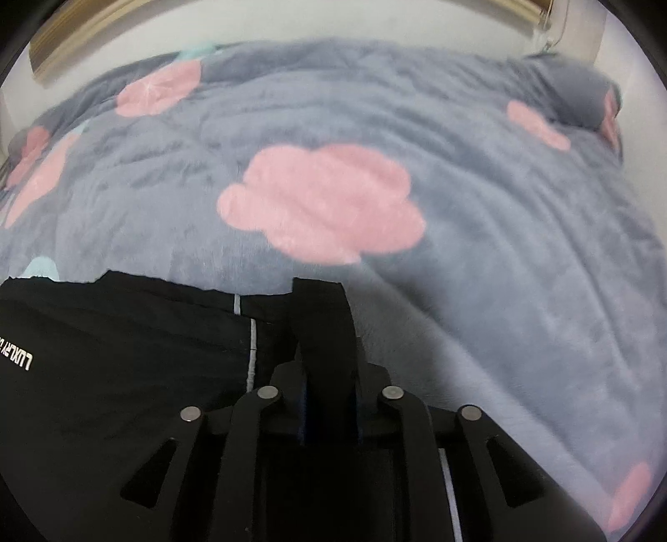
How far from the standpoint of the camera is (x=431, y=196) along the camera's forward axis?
0.18 metres

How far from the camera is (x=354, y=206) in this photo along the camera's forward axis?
177mm

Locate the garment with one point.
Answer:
(125, 354)

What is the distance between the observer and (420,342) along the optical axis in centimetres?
13.5

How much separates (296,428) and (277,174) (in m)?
0.18

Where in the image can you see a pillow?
[562, 83]

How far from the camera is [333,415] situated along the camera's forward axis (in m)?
0.08

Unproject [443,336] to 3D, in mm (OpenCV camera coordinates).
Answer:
(65, 33, 138)

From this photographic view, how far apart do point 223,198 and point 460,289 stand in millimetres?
181

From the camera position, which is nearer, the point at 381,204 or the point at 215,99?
the point at 381,204

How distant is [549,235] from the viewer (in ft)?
0.56

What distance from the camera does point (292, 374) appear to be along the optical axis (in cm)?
8.9

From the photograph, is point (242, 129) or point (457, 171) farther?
point (242, 129)

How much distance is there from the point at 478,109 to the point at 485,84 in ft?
0.40

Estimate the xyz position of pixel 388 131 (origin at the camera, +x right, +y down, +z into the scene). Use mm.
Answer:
(55, -144, 220)

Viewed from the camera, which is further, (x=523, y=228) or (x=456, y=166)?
(x=456, y=166)

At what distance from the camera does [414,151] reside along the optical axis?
0.21m

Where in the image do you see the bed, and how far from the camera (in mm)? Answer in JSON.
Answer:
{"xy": [500, 270], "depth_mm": 155}

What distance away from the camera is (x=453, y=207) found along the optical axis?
17.8cm

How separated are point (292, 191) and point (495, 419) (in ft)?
0.68
